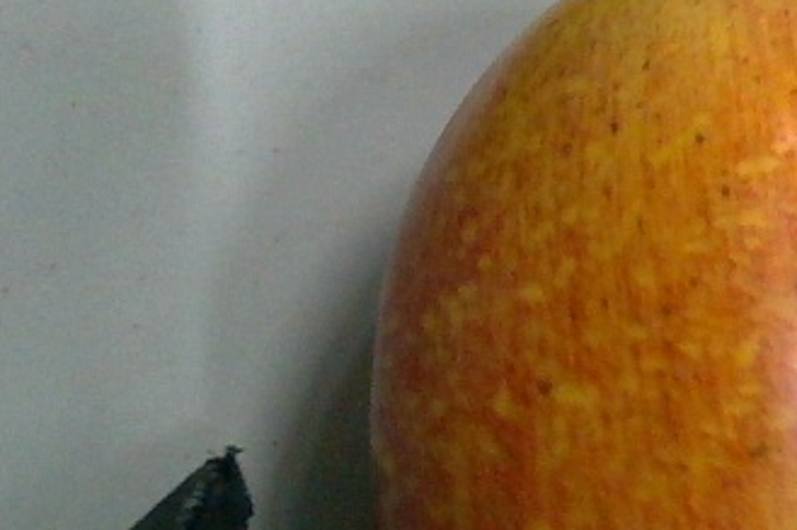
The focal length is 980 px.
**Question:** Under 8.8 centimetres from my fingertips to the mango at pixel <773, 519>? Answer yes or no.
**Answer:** yes

